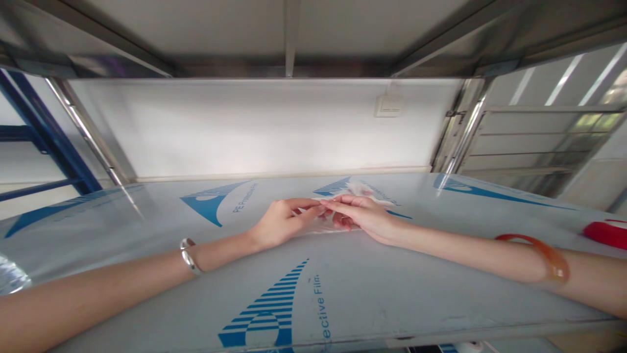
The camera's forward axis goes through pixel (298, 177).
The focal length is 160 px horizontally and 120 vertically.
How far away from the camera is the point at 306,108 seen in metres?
0.555

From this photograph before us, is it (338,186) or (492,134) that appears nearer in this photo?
(338,186)

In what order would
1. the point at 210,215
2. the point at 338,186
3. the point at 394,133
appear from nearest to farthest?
1. the point at 210,215
2. the point at 338,186
3. the point at 394,133

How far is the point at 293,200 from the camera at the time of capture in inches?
9.19

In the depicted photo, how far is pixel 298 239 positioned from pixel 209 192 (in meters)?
0.343

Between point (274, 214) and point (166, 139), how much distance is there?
606 mm

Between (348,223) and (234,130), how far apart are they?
546 mm

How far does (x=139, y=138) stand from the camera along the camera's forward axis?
0.540 metres

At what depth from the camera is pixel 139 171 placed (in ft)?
1.865

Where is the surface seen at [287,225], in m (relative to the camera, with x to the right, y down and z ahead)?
(-0.015, 0.084, 0.205)

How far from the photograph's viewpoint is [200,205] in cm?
36.4

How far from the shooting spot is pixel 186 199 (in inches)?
15.55

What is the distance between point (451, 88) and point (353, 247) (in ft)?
2.617

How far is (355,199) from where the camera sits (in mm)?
254

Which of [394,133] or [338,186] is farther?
[394,133]

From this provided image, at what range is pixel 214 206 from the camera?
0.355 meters

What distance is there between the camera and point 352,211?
0.222m

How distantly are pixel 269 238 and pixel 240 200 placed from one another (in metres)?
0.217

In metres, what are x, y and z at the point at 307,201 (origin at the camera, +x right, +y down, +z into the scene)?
(0.013, 0.051, 0.245)

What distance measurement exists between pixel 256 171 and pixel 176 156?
289 mm

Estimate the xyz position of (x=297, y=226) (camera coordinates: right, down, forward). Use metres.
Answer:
(-0.002, 0.086, 0.206)

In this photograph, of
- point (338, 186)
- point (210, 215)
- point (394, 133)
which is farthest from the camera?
point (394, 133)

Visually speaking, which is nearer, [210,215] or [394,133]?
[210,215]
